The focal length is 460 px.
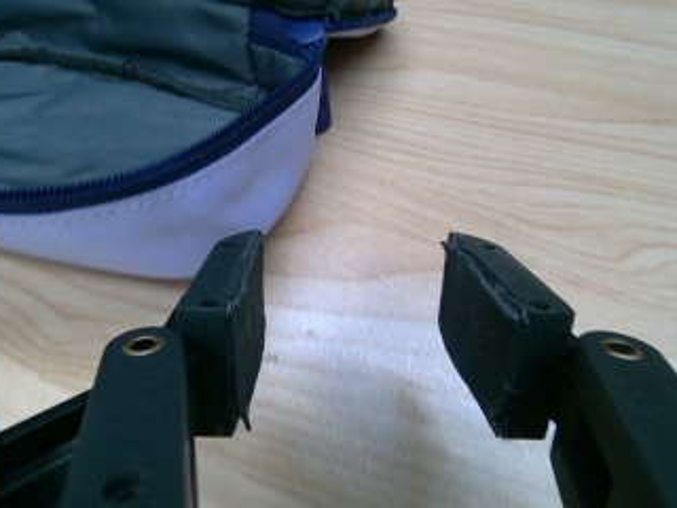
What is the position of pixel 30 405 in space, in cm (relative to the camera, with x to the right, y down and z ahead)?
(-8.6, 4.2, 12.3)

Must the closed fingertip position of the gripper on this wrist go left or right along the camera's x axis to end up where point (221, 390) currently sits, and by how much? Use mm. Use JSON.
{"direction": "left", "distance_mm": 22}

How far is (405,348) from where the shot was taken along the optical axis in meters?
0.133

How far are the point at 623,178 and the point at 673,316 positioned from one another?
0.056 metres

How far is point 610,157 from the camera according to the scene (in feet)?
0.580

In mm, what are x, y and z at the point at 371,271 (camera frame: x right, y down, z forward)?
(10, 6, 148)

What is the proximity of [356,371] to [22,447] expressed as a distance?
3.32 inches

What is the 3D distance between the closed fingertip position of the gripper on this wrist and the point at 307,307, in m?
0.032

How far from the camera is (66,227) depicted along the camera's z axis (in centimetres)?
10.9

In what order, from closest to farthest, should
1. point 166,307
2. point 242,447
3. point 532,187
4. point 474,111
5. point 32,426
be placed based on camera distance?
point 32,426 < point 242,447 < point 166,307 < point 532,187 < point 474,111

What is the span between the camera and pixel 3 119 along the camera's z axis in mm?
185

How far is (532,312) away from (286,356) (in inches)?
3.06

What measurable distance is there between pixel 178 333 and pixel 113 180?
0.052 metres

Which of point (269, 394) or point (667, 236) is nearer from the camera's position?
point (269, 394)

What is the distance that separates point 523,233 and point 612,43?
0.132m

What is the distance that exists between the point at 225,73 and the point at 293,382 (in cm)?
12.6

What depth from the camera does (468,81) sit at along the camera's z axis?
0.205m

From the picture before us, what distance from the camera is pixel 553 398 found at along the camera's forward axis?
0.246ft

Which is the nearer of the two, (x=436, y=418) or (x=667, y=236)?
(x=436, y=418)

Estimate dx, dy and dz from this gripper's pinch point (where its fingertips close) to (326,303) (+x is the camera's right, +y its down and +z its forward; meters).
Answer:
(-0.007, 0.009, 0.028)

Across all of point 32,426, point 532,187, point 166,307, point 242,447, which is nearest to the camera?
point 32,426

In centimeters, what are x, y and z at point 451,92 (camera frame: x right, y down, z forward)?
(4.9, -7.0, 20.1)

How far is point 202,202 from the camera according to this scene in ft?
0.381

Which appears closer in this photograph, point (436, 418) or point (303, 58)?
point (436, 418)

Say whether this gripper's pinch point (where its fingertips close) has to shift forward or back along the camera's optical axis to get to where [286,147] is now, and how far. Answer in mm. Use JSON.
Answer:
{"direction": "forward", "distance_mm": 26}

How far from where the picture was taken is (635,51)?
0.217 metres

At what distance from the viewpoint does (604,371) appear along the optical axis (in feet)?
0.211
